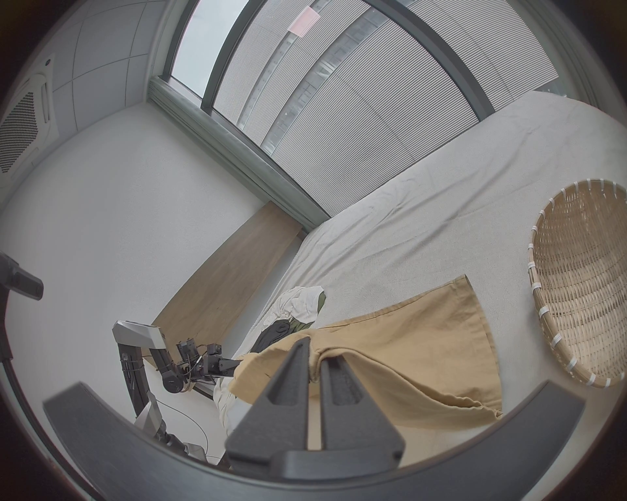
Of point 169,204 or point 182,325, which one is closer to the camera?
point 182,325

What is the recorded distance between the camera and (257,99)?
100.5cm

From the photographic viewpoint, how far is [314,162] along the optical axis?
123.1 cm

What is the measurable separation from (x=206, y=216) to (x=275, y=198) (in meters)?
0.59

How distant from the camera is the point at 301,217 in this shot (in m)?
1.48

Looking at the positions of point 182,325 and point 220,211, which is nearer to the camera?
point 182,325

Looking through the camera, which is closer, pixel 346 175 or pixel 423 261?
pixel 423 261

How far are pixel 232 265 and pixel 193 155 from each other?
3.677 ft

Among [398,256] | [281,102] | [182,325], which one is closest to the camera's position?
[398,256]

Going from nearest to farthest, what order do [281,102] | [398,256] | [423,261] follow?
[423,261] → [398,256] → [281,102]

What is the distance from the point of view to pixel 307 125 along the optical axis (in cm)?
104.6

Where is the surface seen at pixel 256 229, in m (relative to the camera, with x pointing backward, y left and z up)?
(-1.308, 0.451, 0.181)

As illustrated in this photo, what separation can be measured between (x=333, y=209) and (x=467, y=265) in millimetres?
1251

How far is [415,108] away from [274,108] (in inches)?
38.29

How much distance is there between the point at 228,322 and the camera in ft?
3.07

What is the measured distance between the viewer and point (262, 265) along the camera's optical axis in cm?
121.7

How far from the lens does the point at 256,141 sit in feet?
4.21

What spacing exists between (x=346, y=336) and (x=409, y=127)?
3.833ft

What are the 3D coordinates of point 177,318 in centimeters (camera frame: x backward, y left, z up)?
(-77.8, 78.2, -38.5)

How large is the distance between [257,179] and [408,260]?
4.381 ft

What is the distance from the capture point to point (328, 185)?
1.32 metres

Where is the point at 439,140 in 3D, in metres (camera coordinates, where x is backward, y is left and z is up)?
(-0.760, -0.771, 0.679)

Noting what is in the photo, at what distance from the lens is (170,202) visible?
3.283 ft
